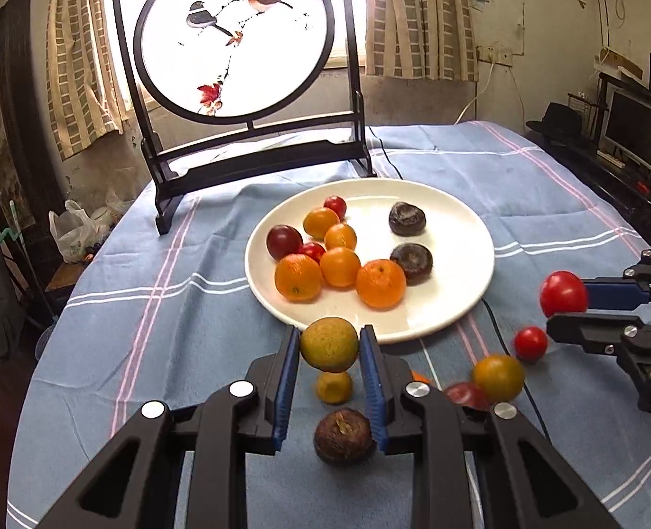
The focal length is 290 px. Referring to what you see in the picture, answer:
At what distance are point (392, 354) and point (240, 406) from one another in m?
0.177

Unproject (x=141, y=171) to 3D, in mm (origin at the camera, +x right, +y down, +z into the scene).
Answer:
(-810, -408, 1049)

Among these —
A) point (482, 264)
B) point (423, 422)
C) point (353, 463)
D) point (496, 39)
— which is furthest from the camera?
point (496, 39)

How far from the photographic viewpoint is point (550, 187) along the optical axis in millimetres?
393

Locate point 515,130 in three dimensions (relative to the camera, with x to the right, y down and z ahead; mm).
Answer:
(891, -627, 1052)

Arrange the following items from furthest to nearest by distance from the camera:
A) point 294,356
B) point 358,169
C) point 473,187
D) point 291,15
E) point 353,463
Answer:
point 358,169 > point 473,187 > point 291,15 > point 353,463 > point 294,356

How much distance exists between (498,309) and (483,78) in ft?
3.874

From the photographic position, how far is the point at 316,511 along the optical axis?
13.8 cm

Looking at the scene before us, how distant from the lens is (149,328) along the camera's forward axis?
265mm

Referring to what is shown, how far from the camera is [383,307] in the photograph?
0.247 metres

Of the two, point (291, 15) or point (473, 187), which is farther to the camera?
point (473, 187)

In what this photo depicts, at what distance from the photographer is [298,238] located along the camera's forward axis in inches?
11.81

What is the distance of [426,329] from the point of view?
0.654 ft

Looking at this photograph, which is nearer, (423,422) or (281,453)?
(423,422)

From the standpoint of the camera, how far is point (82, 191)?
104.1 cm

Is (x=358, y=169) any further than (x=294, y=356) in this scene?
Yes

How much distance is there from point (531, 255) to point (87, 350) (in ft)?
1.750

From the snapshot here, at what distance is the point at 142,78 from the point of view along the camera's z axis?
0.299 metres

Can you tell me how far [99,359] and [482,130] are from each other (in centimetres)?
87.6

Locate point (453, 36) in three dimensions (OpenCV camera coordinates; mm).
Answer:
(442, -790, 709)

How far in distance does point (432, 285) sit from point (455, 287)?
0.023 metres

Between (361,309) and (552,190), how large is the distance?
424 mm

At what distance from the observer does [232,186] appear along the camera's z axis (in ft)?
1.577
